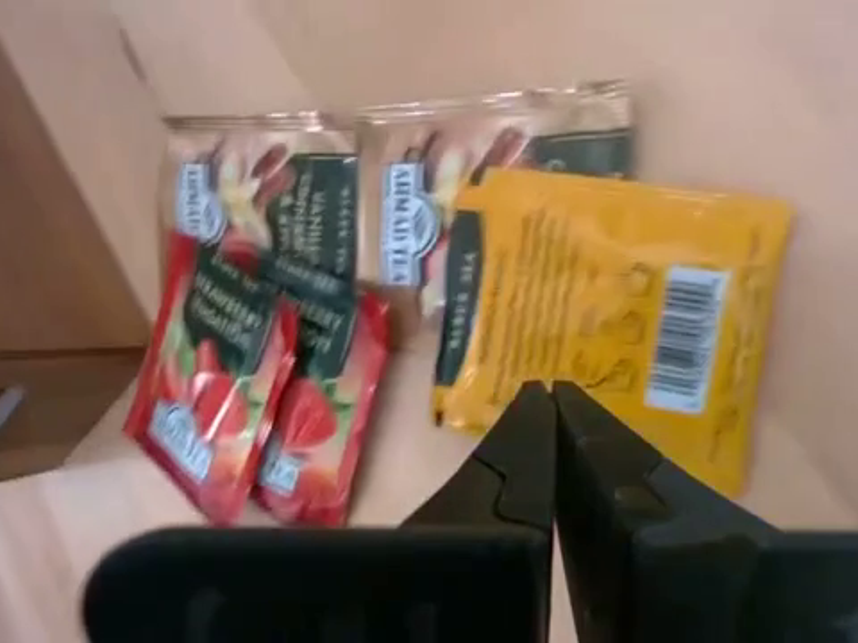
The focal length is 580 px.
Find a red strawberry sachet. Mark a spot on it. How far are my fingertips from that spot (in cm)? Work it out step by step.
Where the fingertips would meet: pixel (554, 417), depth ≈ 10.9 cm
Red strawberry sachet: pixel (220, 354), depth ≈ 17.3 cm
Ahead = object depth - fingertip depth = 17.3 - 10.9 = 6.4 cm
Right of the fingertips ≈ -9.4 cm
Down from the fingertips ≈ -0.8 cm
Straight-line distance = √(ahead² + right² + down²) = √(6.4² + (-9.4)² + (-0.8)²) = 11.4 cm
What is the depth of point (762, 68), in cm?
12.4
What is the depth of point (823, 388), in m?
0.12
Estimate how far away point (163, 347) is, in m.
0.19
